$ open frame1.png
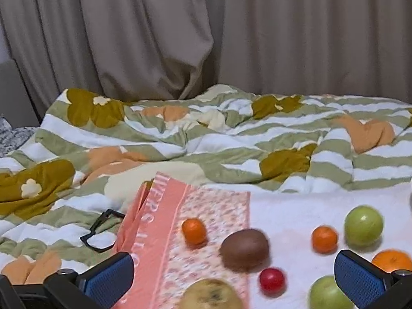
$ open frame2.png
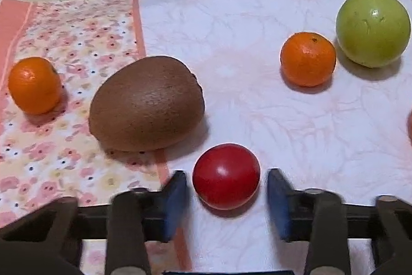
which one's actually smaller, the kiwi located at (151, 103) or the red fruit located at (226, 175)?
The red fruit.

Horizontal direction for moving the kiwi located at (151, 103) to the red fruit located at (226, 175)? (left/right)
Right.

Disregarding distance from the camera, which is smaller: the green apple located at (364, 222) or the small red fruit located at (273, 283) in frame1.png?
The small red fruit.

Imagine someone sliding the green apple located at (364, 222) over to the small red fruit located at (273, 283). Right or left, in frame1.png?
Left.

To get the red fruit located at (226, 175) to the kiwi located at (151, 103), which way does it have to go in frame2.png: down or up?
Up.

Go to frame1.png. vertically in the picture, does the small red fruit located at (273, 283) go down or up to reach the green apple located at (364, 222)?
Up.

